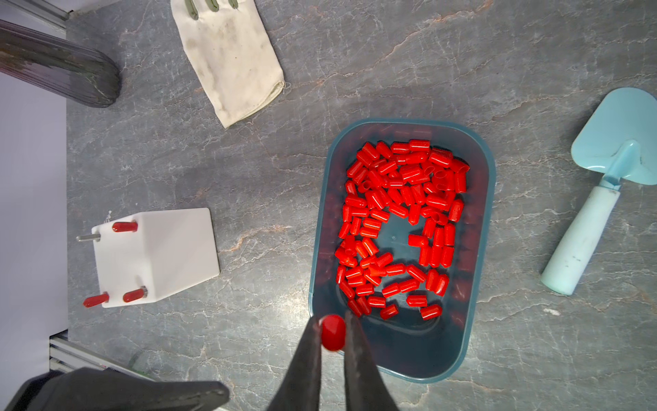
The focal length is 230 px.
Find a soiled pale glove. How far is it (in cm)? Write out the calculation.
Position in the image: (231, 60)
Endpoints: (192, 66), (267, 35)
Size in the image = √((267 − 192)² + (66 − 35)²) = 81 px
True size ≈ 12.9 cm
Depth = focal length × true size / size in the image = 230 × 12.9 / 81 = 36.6 cm
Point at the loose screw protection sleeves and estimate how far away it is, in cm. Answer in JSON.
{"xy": [390, 199], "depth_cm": 29.1}
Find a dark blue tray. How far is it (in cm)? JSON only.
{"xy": [476, 256], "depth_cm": 21.4}
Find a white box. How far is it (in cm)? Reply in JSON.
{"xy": [156, 256], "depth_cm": 30.3}
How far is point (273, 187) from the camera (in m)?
0.36
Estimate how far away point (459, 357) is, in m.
0.21
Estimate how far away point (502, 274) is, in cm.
26.1
